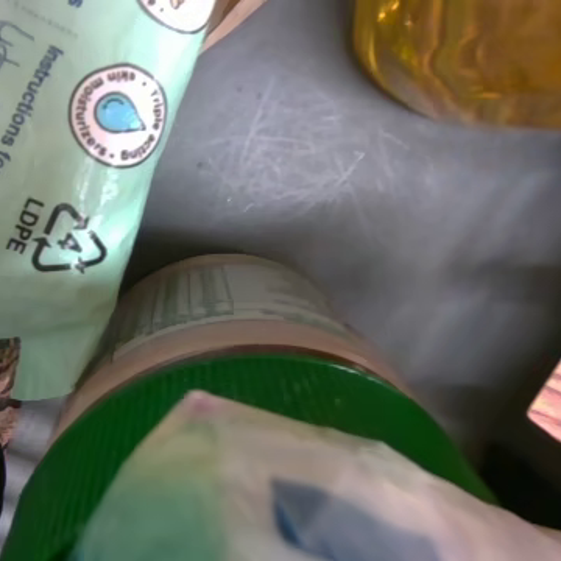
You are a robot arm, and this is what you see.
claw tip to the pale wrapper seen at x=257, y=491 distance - 4.7 cm.
